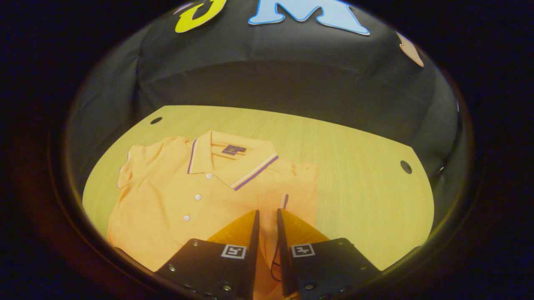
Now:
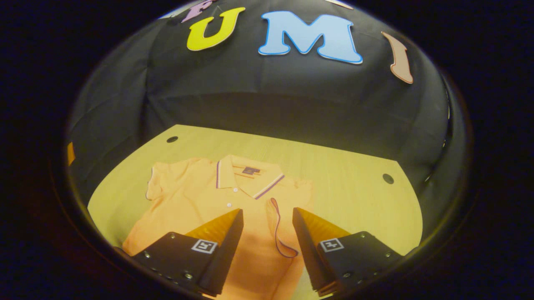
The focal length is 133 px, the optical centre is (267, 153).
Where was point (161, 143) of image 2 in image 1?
[144, 126]
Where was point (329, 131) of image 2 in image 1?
[337, 104]
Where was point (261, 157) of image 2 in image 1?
[250, 134]
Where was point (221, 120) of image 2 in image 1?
[209, 96]
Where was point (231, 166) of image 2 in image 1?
[209, 145]
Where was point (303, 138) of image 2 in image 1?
[305, 112]
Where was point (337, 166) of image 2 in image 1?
[349, 147]
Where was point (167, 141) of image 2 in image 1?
[151, 122]
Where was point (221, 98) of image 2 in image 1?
[208, 71]
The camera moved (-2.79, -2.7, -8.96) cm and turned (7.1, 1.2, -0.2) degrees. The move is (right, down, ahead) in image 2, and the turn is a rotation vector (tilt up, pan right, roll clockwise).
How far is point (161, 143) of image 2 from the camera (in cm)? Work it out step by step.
Match in image 1: (144, 126)
Lens distortion: too large to triangulate
Depth by eye ≈ 42.9 cm
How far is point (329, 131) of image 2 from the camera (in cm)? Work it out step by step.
Match in image 1: (337, 104)
Lens distortion: too large to triangulate
Depth by eye ≈ 44.0 cm
